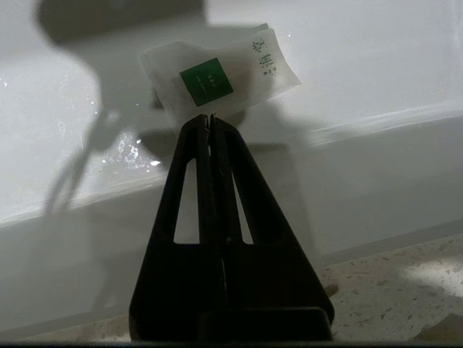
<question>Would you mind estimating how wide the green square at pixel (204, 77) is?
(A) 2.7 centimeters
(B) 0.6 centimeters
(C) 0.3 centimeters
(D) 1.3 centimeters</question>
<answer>A</answer>
